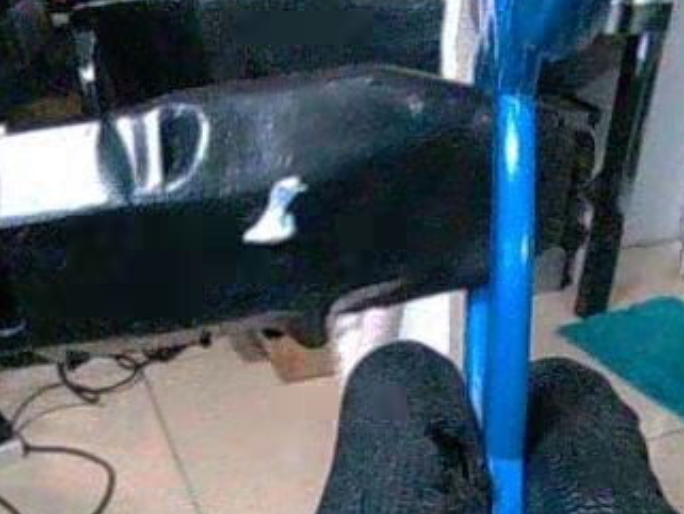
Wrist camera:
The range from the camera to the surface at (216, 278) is 8.6 cm.
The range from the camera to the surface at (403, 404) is 8.1 cm.
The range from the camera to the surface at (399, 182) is 8.4 cm.
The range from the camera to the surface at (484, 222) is 8.7 cm.
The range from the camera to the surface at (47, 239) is 8.5 cm.
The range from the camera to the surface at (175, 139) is 8.3 cm.
